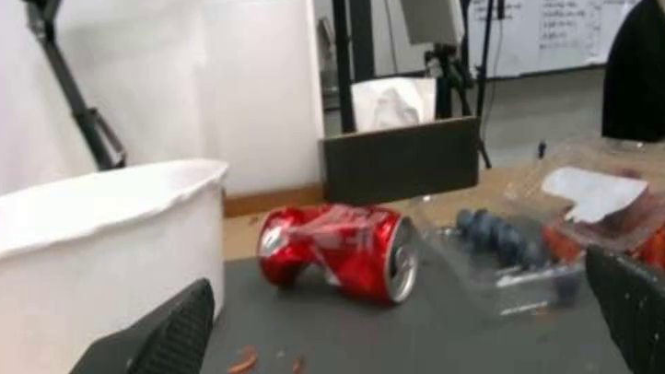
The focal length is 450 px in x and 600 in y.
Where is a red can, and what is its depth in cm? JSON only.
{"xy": [364, 246], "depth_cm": 34.9}
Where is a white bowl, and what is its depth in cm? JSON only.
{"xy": [35, 272], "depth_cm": 24.8}
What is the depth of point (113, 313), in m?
0.279
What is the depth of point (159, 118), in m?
0.687
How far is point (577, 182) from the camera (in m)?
0.431
